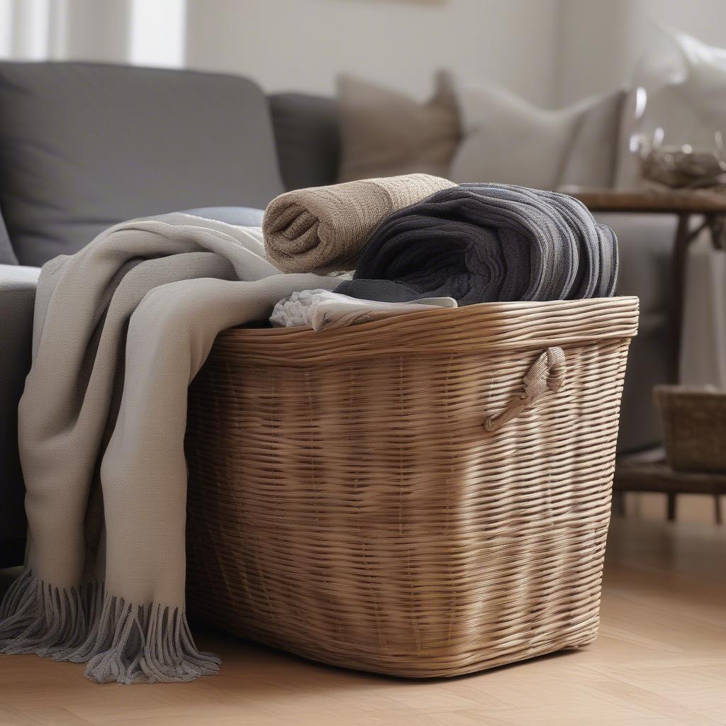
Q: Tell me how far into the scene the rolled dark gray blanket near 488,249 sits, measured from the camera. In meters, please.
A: Roughly 2.159 m.
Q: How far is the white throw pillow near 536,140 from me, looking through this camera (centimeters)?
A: Roughly 366.3 cm.
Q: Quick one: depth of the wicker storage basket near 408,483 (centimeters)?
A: Roughly 210.1 cm.
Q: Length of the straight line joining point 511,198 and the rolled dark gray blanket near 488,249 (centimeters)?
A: Roughly 7.8 cm.
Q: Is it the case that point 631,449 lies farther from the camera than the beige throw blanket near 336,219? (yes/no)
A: Yes.
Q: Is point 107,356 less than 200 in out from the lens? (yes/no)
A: Yes.
